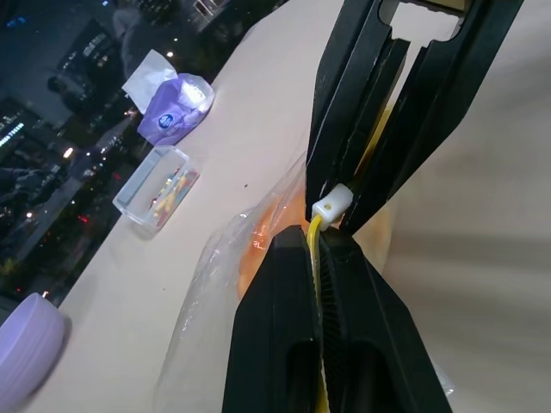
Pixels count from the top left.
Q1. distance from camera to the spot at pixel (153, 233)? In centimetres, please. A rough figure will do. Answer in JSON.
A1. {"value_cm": 41}

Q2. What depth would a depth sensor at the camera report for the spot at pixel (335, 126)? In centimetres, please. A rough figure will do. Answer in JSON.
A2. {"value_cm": 9}

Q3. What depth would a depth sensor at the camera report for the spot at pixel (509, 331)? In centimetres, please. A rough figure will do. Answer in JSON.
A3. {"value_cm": 12}

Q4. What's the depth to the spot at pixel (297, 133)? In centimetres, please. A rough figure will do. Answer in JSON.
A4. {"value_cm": 31}

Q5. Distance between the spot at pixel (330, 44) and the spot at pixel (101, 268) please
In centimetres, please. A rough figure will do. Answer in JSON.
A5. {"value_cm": 47}

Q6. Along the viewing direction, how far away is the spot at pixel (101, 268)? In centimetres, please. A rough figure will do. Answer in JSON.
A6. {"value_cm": 46}

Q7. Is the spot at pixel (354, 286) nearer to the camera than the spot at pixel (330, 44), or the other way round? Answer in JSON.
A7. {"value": "spot at pixel (354, 286)"}

